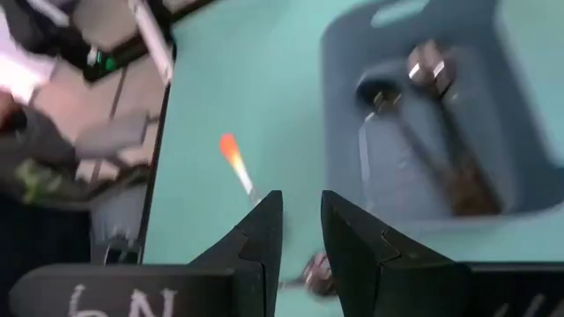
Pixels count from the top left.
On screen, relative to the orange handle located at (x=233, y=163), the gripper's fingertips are lower.
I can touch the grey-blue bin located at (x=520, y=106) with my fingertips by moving 17 cm to the right, 2 cm up and 11 cm forward.
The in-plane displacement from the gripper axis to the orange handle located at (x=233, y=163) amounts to 7 cm to the left and 8 cm down.
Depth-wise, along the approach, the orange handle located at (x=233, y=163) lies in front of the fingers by 24 cm.
